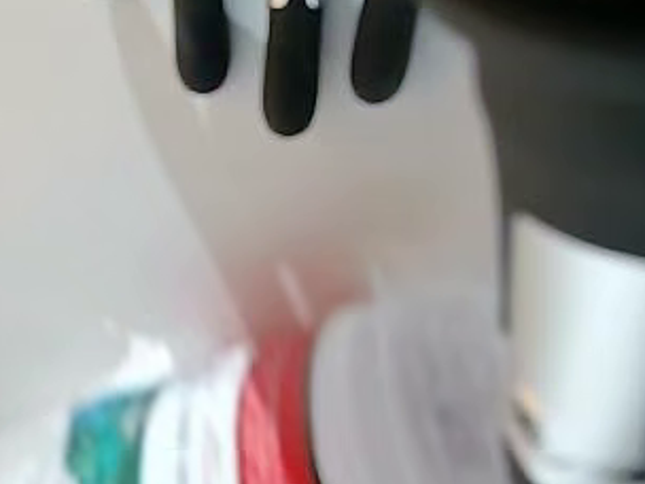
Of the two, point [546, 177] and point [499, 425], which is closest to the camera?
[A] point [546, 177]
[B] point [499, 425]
[A] point [546, 177]
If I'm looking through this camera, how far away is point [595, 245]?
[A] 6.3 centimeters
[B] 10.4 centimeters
[A] 6.3 centimeters
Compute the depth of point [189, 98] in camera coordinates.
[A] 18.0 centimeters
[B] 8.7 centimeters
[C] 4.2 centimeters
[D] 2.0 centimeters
[A] 18.0 centimeters
